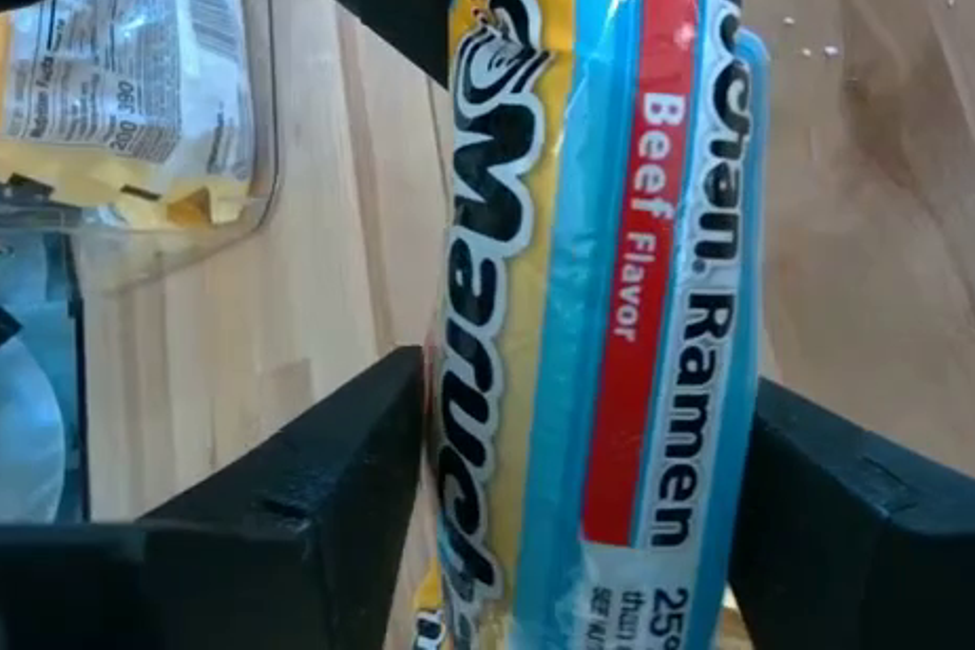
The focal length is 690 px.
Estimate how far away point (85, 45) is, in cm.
22.4
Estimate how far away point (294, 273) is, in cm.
27.0
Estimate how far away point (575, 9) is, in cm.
6.7
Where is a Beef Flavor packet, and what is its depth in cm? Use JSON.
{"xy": [596, 326], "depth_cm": 6.8}
